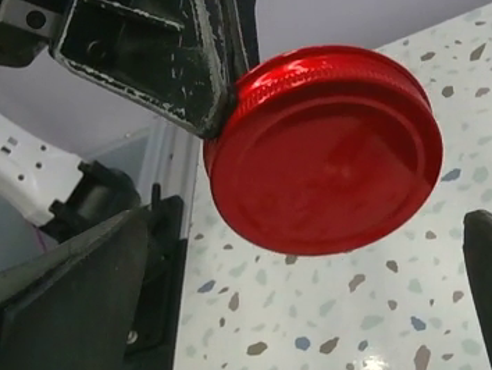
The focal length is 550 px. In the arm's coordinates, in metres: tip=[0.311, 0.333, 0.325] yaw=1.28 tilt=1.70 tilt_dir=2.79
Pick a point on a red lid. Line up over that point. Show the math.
Red lid: at (325, 149)
Where the gripper would land: (303, 223)
Offset right in the image ≈ 0.014 m
Offset up in the image ≈ 0.004 m
Image right, in the arm's axes = (cos(yaw), sin(yaw)) = (cos(1.28), sin(1.28)) = (0.287, 0.958)
Image up, in the arm's axes = (-sin(yaw), cos(yaw)) = (-0.958, 0.287)
Move = offset right * image right + offset up * image up = 0.014 * (0.287, 0.958) + 0.004 * (-0.958, 0.287) = (0.000, 0.015) m
Target = tip + move = (0.311, 0.333) + (0.000, 0.015) = (0.311, 0.348) m
Distance to move = sqrt(0.000^2 + 0.015^2) = 0.015 m
Lined up already (within 0.02 m)? 0.015 < 0.02, so yes
